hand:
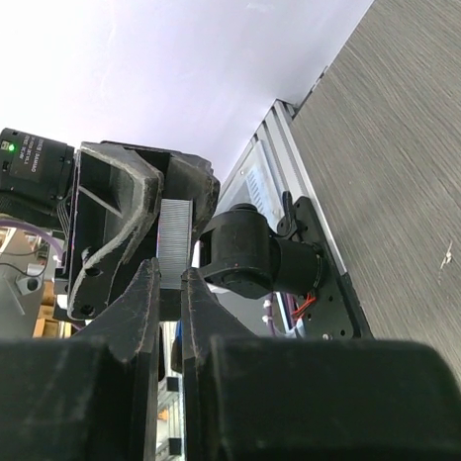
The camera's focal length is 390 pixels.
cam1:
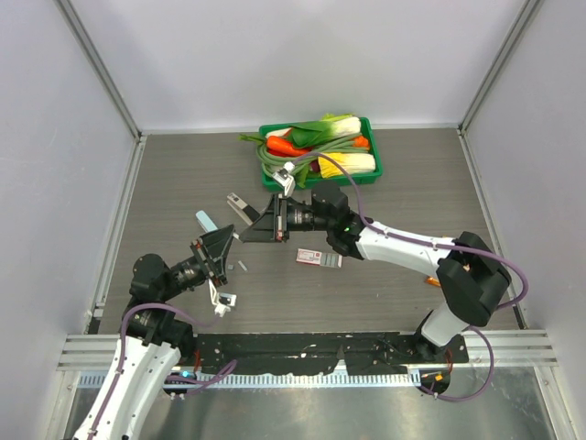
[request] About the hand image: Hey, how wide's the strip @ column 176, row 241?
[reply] ~1.3 cm
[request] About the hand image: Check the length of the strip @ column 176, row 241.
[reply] ~3.6 cm
